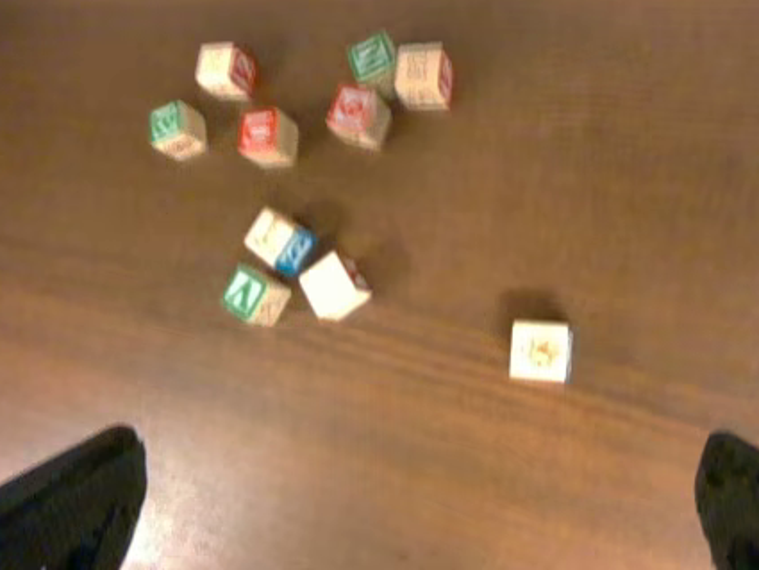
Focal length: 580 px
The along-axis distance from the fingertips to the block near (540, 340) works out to 20 centimeters.
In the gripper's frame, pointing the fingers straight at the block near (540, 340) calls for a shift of 7 centimeters right and 11 centimeters down.
